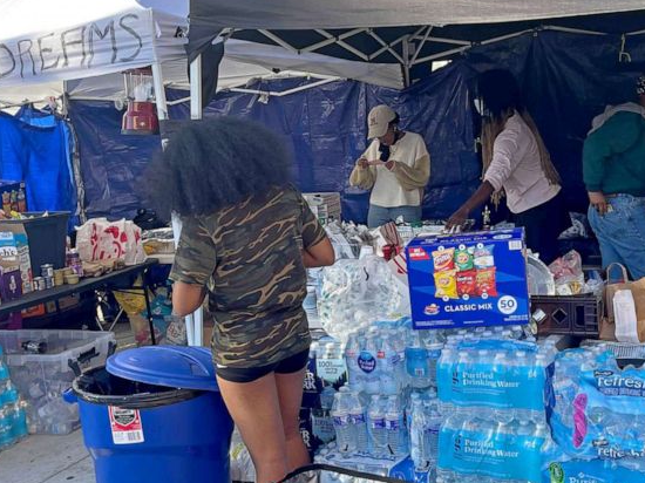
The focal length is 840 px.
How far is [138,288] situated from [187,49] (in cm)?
314

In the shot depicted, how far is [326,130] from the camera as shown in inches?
342

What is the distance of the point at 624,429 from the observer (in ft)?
8.88

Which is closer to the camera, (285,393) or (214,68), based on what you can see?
(285,393)

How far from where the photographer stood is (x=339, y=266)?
14.5 ft

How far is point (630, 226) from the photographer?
17.0 ft

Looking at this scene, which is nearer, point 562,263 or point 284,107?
point 562,263

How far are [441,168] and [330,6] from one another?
3.89 metres

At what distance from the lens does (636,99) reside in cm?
629

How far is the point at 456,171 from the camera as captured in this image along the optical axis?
25.3 feet

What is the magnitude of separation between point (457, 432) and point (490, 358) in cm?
31

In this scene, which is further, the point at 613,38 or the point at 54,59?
the point at 613,38

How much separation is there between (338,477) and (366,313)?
1.32 meters

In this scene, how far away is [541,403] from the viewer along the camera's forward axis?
307 centimetres

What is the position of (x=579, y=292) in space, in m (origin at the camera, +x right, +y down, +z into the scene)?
(1.25, 0.25, 4.00)

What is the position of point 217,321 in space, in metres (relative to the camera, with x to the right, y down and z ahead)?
(-0.39, 0.30, 3.19)

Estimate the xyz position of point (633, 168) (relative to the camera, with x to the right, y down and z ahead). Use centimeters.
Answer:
(195, -46, 512)

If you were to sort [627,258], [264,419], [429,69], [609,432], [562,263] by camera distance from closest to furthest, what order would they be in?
[609,432]
[264,419]
[562,263]
[627,258]
[429,69]

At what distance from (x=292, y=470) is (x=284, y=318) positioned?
0.61 metres

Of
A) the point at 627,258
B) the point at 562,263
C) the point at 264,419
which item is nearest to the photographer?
the point at 264,419

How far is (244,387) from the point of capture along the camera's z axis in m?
3.15

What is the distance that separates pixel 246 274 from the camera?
122 inches

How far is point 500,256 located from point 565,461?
1065mm
